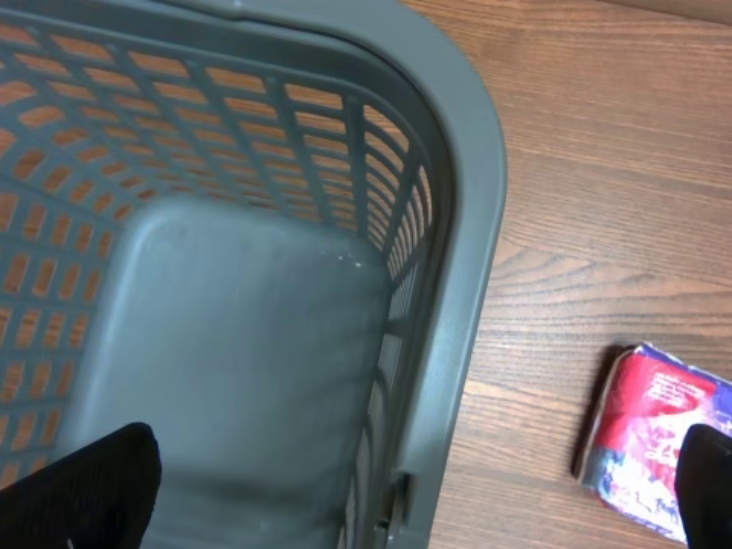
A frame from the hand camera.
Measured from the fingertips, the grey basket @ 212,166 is 11.5 in away.
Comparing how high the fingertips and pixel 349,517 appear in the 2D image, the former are higher.
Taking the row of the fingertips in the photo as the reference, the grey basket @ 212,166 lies above it.
